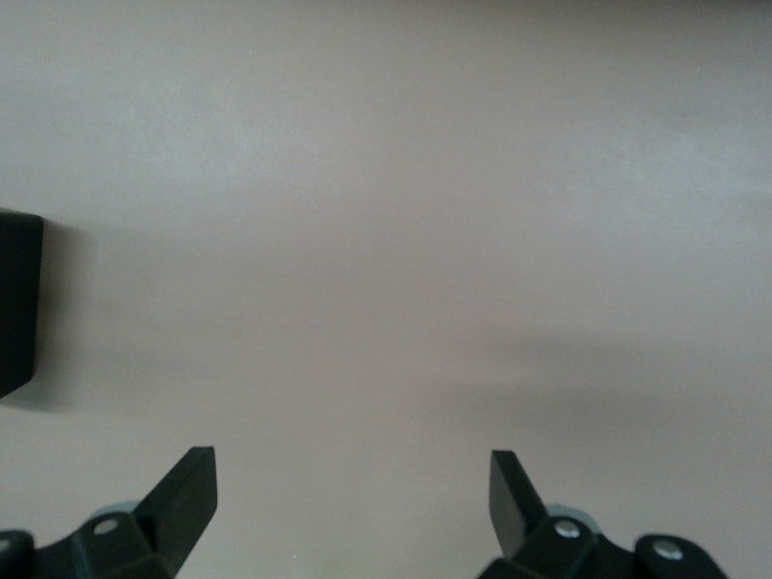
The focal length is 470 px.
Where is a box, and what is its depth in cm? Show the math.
Location: (16, 302)
Edges: (22, 212), (22, 385)
Size in the image = 385 − 212 = 173 px
True size ≈ 21.6 cm
Distance from the camera = focal length × true size / size in the image = 470 × 21.6 / 173 = 58.7 cm
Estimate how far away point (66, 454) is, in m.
0.62
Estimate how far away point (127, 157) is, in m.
0.56
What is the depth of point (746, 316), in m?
0.59
